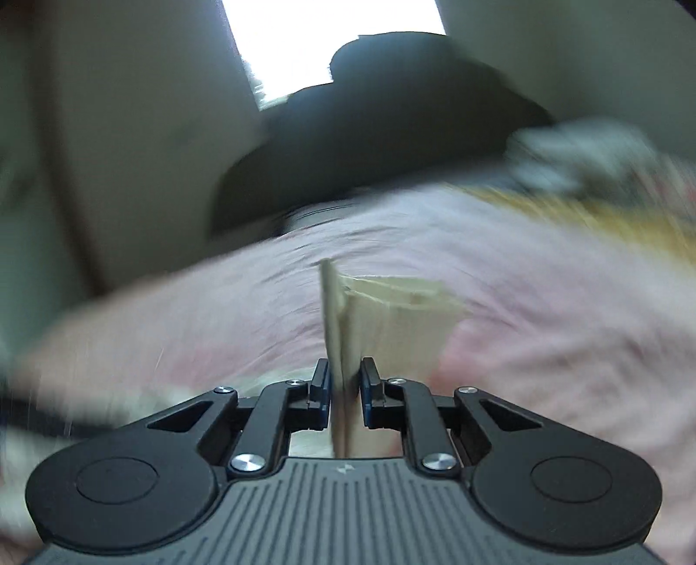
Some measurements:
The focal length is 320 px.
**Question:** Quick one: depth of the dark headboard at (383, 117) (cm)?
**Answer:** approximately 138.5 centimetres

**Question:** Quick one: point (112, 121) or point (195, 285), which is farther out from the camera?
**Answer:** point (112, 121)

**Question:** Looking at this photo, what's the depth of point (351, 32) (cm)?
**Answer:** approximately 126.0 centimetres

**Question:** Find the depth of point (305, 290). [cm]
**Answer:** approximately 45.1 centimetres

